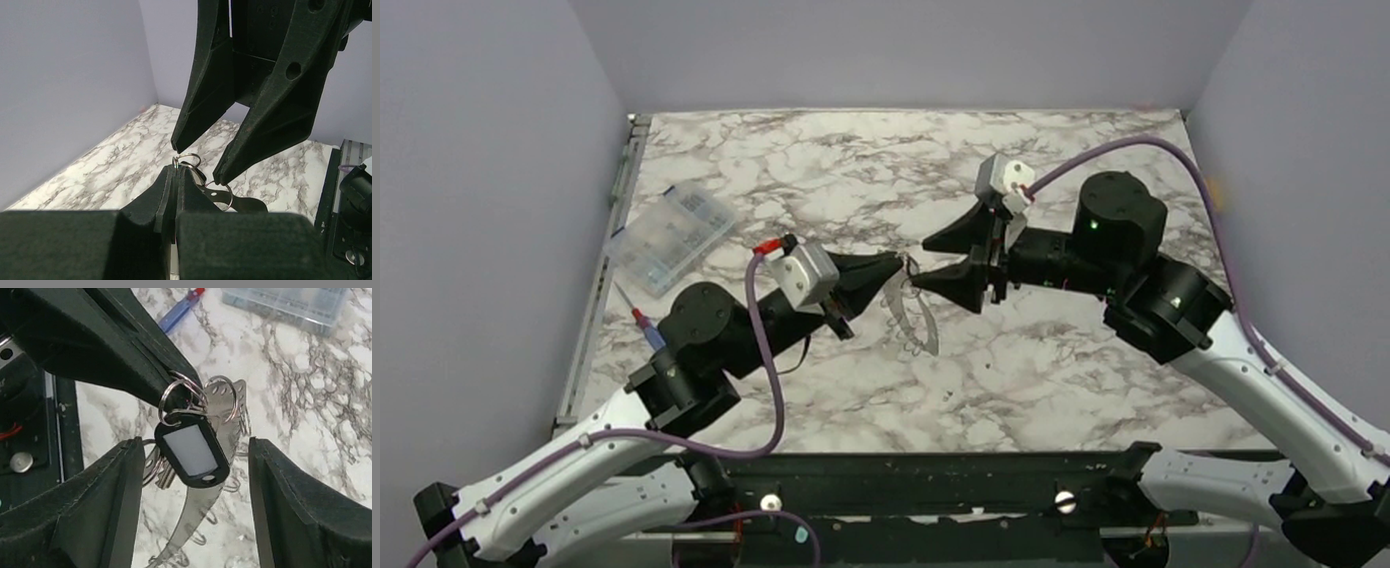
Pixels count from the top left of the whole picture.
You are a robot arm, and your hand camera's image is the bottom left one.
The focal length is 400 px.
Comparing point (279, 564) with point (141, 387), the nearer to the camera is point (279, 564).
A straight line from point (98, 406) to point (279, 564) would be 20.7 inches long.
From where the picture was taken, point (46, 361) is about 7.3 inches away.
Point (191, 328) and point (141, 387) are 20.7 inches apart.
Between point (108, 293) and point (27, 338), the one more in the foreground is point (108, 293).
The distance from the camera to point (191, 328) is 25.8 inches.
